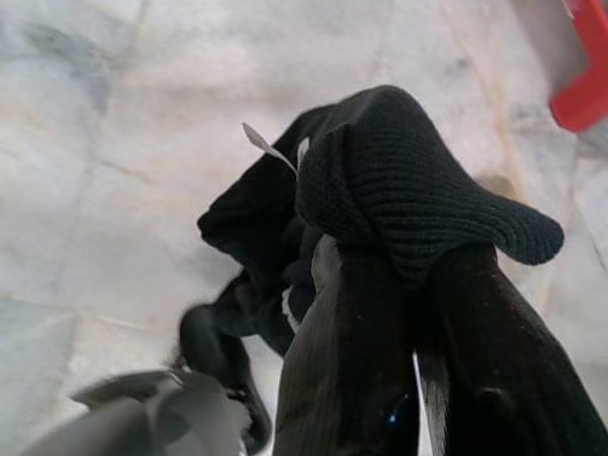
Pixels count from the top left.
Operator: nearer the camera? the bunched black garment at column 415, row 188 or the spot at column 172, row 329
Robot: The bunched black garment at column 415, row 188.
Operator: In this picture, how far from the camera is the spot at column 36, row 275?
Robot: 63.1 centimeters.
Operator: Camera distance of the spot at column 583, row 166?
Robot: 72.4 centimeters.
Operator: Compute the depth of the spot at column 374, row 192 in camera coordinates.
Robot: 7.8 centimeters.
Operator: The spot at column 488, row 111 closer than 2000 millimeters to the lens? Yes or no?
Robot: Yes.
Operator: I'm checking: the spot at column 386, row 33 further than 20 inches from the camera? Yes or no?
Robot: Yes.
